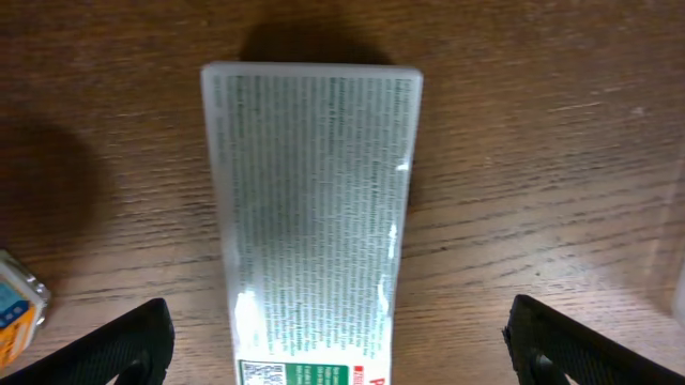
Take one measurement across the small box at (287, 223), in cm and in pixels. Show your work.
Physical span ≈ 4.9 cm
Edge pixels: (219, 223), (404, 223)
Apparent span = 404 - 219 = 185 px
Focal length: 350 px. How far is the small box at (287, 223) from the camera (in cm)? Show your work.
Depth = focal length × physical span / apparent span = 350 × 4.9 / 185 = 9.3 cm
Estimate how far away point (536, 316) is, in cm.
8.2
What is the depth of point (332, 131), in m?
0.09
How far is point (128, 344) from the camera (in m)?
0.08
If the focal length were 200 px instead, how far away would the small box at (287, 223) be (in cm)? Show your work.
Depth = focal length × physical span / apparent span = 200 × 4.9 / 185 = 5.3 cm
